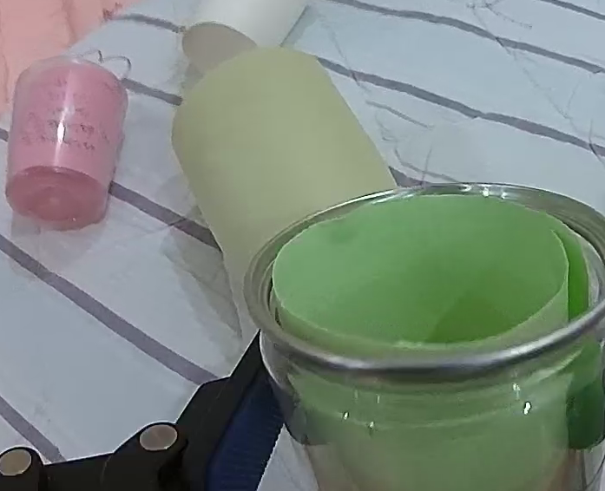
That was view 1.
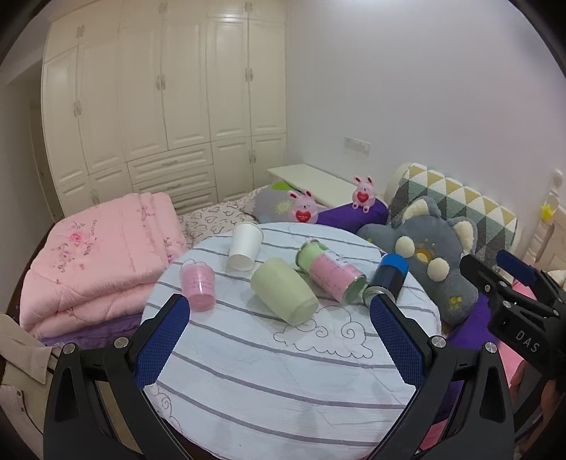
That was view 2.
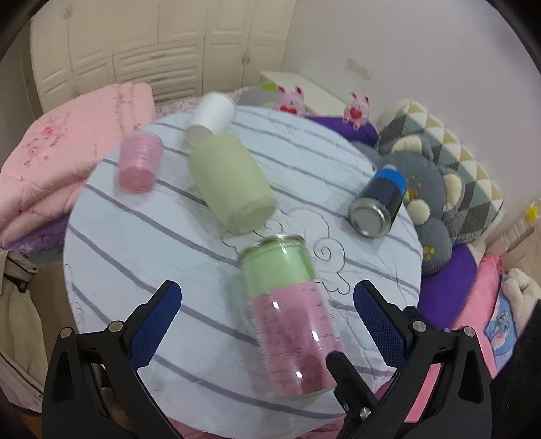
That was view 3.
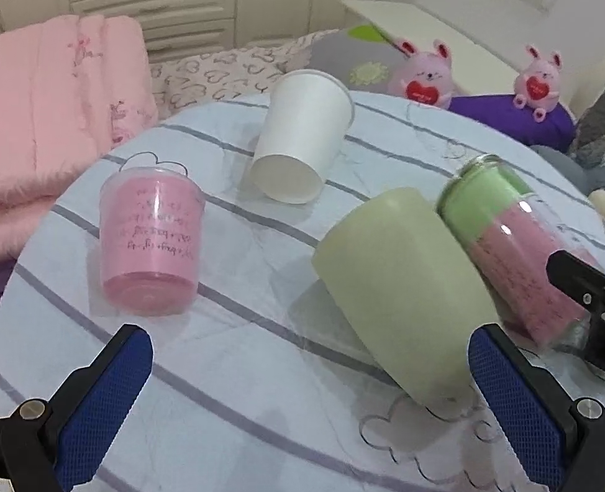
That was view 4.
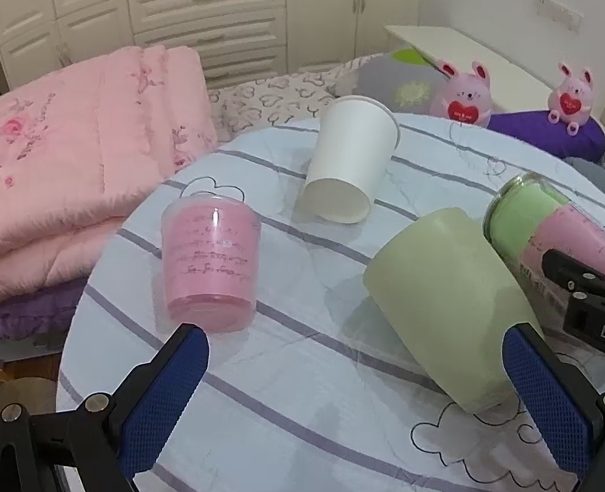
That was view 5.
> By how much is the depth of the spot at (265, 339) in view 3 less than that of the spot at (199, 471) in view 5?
26 mm.
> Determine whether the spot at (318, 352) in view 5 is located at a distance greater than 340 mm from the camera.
No.
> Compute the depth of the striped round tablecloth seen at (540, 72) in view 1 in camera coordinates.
278 mm.
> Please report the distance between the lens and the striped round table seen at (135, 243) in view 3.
206 mm.
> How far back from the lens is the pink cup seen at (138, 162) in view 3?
215 mm.
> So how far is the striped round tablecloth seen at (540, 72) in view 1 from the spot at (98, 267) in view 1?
265 mm.
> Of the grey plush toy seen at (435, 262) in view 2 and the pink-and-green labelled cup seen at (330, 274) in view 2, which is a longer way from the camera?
The grey plush toy.
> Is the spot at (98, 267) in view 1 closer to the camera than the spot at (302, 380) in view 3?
No.
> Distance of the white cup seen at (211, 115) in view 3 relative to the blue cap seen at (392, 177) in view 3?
292 mm.
